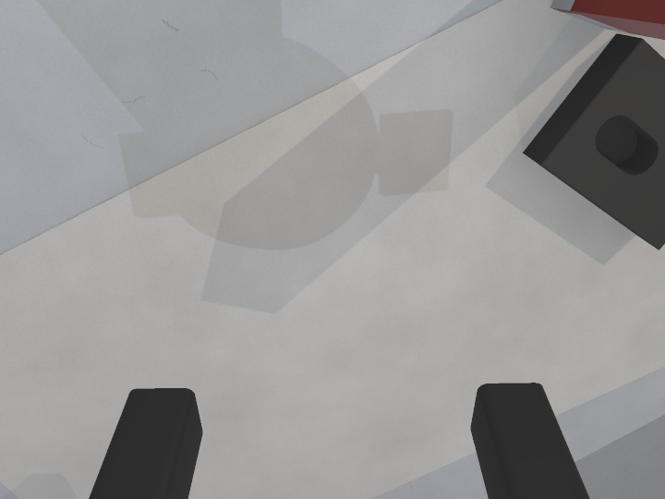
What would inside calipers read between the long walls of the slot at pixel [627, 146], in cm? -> 1.5 cm
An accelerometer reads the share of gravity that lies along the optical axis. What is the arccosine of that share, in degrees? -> 28°
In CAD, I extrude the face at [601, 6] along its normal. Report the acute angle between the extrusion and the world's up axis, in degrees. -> 90°
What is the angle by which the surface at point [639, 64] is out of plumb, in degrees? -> 90°
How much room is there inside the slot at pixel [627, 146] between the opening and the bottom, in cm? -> 1.3 cm
